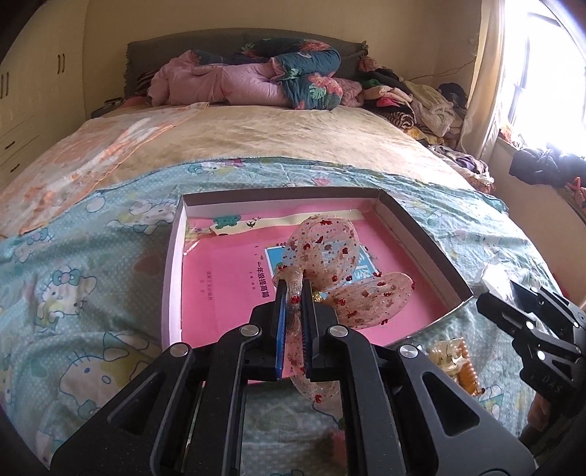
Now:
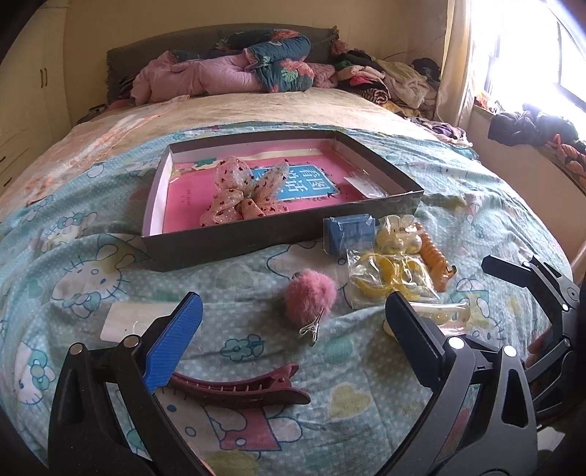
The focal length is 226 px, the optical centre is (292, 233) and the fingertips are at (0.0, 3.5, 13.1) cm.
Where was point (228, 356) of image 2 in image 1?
out of view
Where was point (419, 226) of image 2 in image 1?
[463, 348]
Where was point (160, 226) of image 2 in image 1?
[178, 330]
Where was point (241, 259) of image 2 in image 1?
[284, 401]
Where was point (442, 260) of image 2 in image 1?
[475, 382]
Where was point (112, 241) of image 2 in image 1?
[121, 346]
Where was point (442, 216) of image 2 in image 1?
[481, 314]
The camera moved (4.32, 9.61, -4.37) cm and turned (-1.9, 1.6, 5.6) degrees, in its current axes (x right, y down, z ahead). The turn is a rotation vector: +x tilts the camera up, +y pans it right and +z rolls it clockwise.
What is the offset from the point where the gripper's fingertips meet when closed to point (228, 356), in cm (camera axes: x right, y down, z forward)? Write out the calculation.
In image 1: out of view, so can't triangulate
Depth ≈ 12.8 cm
Right of the camera ≈ -4.2 cm
Down from the camera ≈ 8.1 cm
Offset = (right, down, depth) − fingertips = (-4.2, 8.1, 12.8) − (0.0, 3.5, 13.1) = (-4.2, 4.6, -0.3) cm
Between the fingers? no
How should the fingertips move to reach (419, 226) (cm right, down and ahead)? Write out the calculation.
In image 1: (463, 348)
Lens distortion: too large to triangulate
Depth ≈ 21.3 cm
Right of the camera ≈ 13.5 cm
Down from the camera ≈ -0.7 cm
Offset = (right, down, depth) − fingertips = (13.5, -0.7, 21.3) − (0.0, 3.5, 13.1) = (13.5, -4.2, 8.2) cm
Between the fingers? no
